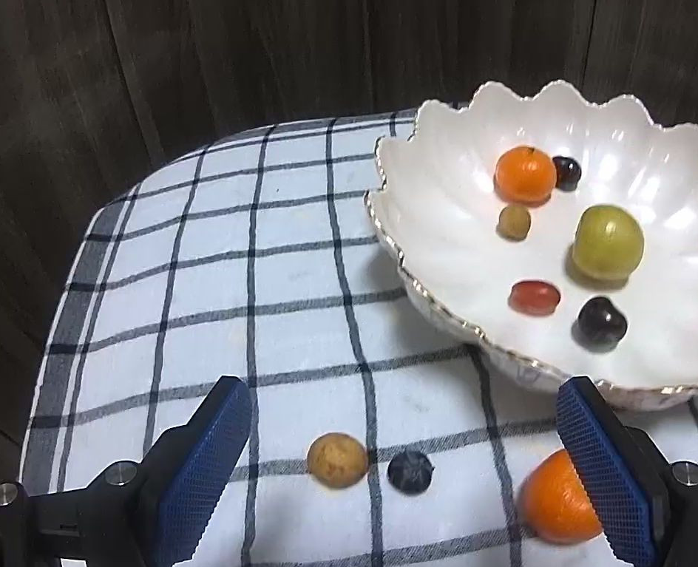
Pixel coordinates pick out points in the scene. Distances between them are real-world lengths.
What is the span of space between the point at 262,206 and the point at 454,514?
0.861 feet

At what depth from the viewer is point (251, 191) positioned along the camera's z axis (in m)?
0.369

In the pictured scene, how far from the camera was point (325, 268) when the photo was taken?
0.303 meters

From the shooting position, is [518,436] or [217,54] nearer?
[518,436]

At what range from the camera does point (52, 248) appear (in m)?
0.464

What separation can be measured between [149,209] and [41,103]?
7.93 inches

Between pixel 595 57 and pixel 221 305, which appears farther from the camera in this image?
pixel 595 57

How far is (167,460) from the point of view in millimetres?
81

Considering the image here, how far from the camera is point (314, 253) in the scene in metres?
0.313

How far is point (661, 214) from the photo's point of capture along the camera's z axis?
0.947ft

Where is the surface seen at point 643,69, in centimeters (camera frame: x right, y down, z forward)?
(37.4, -27.6, 44.7)

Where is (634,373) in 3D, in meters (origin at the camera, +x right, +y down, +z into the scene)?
(0.153, 0.052, 0.209)

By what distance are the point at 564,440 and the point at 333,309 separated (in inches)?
7.43

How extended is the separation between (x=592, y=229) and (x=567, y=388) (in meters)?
0.170

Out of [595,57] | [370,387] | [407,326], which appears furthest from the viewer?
[595,57]

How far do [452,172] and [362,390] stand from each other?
178 millimetres

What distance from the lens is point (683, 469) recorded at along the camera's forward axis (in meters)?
0.065

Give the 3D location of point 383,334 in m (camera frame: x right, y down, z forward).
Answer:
(0.020, 0.030, 0.263)

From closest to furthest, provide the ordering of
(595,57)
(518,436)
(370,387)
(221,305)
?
(518,436)
(370,387)
(221,305)
(595,57)

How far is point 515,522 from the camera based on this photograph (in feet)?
0.584

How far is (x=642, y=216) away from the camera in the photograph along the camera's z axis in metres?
0.296

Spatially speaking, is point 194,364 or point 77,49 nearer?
point 194,364

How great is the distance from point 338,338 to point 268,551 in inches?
5.00
